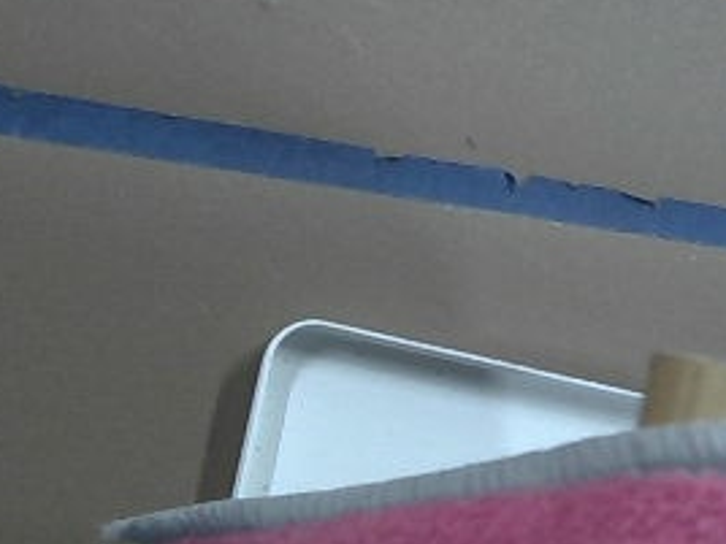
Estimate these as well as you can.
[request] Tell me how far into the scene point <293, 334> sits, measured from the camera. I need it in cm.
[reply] 27.1 cm
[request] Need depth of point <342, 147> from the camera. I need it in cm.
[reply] 28.0 cm
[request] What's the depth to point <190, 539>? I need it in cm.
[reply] 18.7 cm
